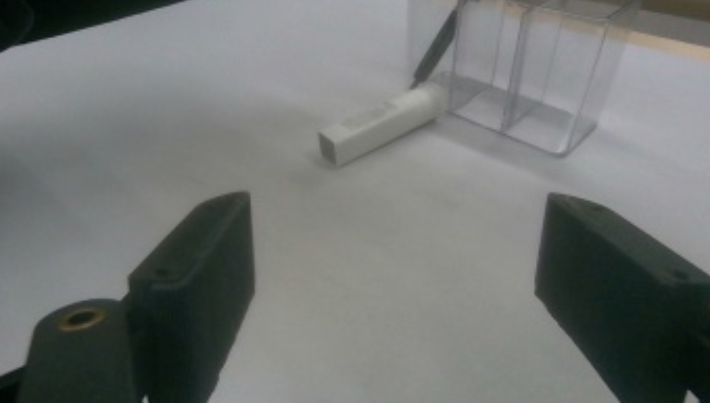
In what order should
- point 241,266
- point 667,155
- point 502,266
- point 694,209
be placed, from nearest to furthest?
point 241,266 → point 502,266 → point 694,209 → point 667,155

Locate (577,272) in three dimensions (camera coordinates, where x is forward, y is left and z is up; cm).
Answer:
(8.7, -4.3, -1.4)

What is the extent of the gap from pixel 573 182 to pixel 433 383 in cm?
15.3

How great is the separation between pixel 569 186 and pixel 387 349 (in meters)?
0.148

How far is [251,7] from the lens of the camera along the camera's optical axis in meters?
0.511

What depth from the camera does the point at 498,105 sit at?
0.290 metres

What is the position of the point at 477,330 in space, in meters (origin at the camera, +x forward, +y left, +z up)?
(0.190, -0.051, -0.054)

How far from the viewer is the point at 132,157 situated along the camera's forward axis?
293mm

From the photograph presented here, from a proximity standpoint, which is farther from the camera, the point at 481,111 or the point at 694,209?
the point at 481,111

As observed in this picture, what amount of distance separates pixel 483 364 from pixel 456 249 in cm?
6.1

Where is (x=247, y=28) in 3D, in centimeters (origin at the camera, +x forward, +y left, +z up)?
(46.4, 11.1, 17.9)

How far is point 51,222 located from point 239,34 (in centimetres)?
27.5

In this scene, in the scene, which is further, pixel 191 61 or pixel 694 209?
pixel 191 61

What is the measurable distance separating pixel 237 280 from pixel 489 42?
237 millimetres

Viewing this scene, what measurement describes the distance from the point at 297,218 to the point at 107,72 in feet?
0.869

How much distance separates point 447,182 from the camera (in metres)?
0.265

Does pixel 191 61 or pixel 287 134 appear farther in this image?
pixel 191 61

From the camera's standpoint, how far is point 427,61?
0.312 m

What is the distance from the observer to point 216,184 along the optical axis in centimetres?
27.0

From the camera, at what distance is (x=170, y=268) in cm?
6.9

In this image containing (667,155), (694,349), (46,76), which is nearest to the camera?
(694,349)

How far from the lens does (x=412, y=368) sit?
0.179 meters

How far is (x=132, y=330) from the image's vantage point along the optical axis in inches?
2.55
